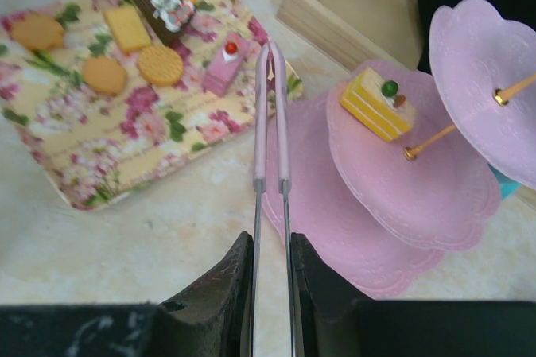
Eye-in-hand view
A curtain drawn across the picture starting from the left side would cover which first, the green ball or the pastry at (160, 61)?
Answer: the pastry
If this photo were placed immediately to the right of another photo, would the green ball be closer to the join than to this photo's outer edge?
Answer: no
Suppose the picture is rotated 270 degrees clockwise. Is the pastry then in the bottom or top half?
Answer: bottom
